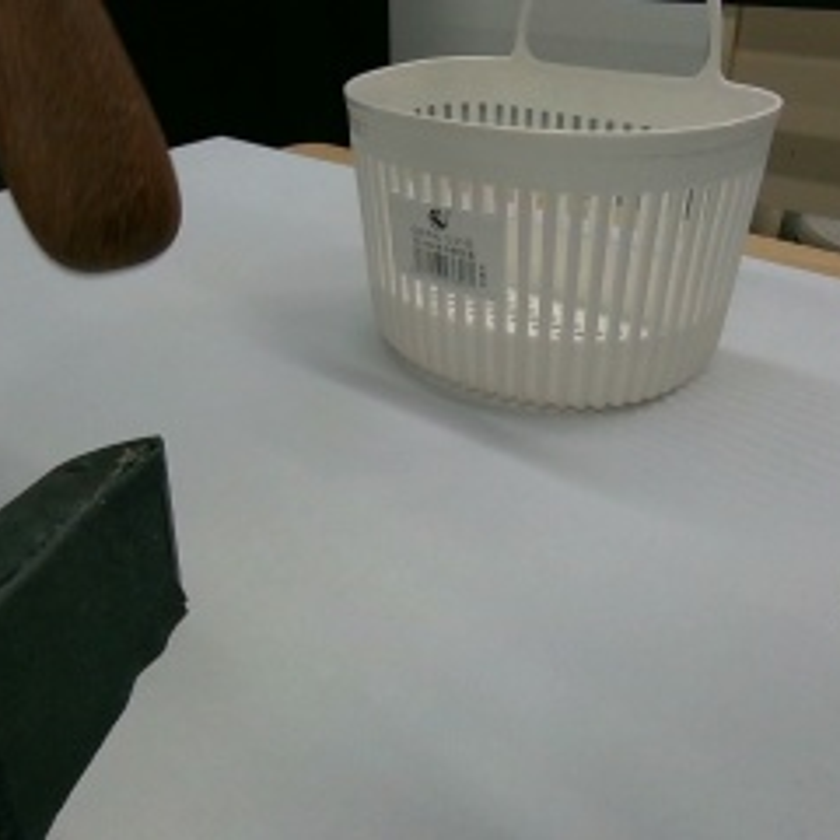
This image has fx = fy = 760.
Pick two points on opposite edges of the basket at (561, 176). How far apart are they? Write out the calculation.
Physical size: about 14.0 cm
Edges: (362, 204), (754, 204)
Apparent size = 754 - 362 = 392 px
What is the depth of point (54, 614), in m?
0.07
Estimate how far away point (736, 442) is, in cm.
26.9
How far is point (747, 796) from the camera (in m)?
0.16
